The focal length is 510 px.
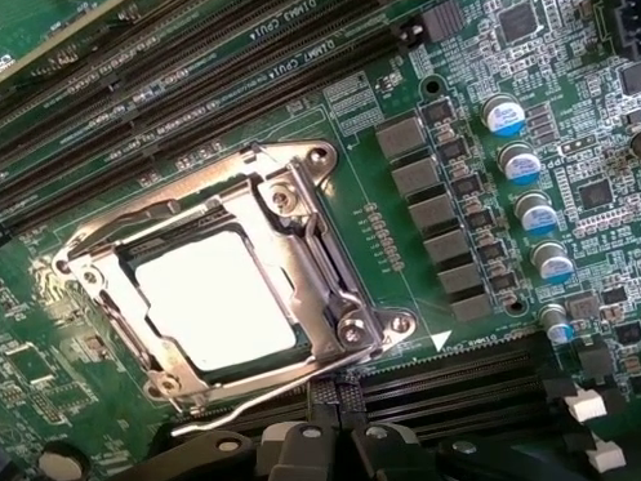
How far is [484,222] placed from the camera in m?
0.13

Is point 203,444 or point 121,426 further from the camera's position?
point 121,426

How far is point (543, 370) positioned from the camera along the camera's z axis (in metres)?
0.14

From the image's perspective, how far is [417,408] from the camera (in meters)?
0.16

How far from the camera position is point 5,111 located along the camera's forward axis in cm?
13.5

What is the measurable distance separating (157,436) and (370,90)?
0.480 feet

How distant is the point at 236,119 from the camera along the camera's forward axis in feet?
0.43

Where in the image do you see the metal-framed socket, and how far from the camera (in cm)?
(326, 302), 14.6 cm

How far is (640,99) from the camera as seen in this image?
116mm

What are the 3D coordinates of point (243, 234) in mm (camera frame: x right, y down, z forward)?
(-21, -2, 139)

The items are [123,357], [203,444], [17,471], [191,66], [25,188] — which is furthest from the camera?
[17,471]

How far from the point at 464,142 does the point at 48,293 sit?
0.14 meters

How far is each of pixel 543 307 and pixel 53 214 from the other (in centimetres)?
14.7

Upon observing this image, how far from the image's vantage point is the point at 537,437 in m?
0.16

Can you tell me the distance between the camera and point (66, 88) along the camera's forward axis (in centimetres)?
13.1

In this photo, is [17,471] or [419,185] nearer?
[419,185]

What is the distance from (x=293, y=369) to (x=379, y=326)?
0.104 ft

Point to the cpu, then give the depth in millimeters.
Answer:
(216, 302), 150 millimeters

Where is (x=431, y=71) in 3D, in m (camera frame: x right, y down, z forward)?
(0.026, -0.039, 0.120)
